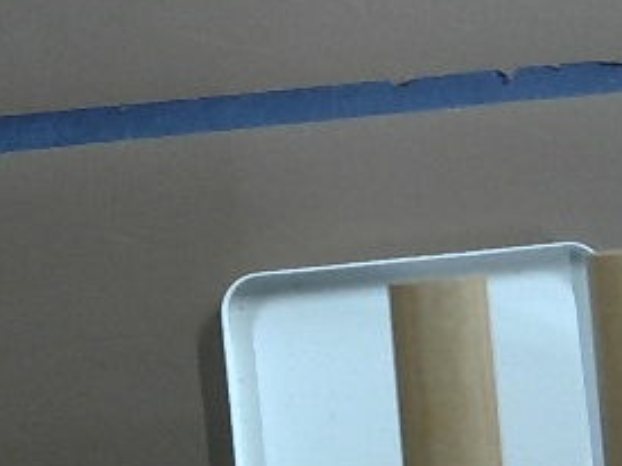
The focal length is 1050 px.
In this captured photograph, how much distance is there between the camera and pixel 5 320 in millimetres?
285

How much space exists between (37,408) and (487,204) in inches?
5.30

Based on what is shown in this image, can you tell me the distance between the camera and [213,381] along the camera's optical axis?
0.288 m

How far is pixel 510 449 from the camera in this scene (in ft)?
0.960

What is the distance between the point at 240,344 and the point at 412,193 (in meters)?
0.063

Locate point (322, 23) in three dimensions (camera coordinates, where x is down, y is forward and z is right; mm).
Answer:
(-59, 295, 3)

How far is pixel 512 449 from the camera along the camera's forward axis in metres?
0.293

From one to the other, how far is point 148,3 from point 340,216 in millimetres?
79

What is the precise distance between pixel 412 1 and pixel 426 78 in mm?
22

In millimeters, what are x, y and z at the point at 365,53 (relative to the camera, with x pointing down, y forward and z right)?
(-51, 295, 15)

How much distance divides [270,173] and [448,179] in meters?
0.050

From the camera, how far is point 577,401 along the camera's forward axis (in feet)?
0.966

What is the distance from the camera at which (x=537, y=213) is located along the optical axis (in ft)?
0.974

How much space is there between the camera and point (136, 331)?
0.287 meters

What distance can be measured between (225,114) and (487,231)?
0.081 m

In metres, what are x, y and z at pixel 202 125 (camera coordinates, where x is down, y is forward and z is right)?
(-0.030, 0.291, -0.030)

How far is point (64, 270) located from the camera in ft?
0.940

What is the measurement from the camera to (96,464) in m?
0.285
